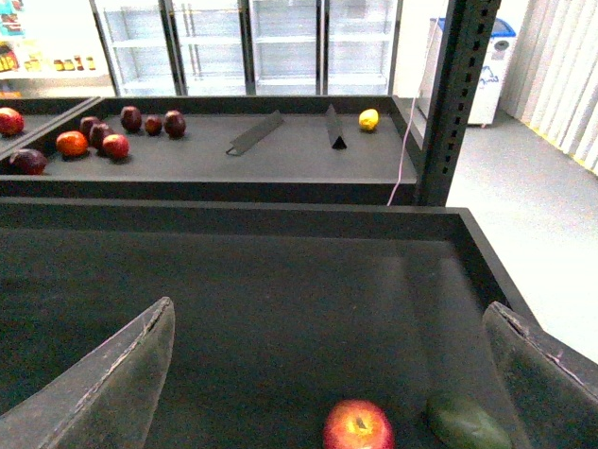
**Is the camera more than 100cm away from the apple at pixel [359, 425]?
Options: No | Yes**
No

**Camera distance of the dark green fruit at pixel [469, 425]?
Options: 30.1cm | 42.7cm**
42.7cm

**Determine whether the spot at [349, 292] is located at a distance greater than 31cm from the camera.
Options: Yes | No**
Yes

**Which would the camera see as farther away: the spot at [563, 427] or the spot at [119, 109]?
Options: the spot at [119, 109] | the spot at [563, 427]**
the spot at [119, 109]

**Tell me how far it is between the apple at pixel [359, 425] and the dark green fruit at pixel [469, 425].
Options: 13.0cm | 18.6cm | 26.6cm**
13.0cm

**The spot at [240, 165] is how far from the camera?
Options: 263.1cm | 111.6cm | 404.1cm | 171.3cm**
111.6cm

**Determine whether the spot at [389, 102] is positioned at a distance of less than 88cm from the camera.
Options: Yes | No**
No

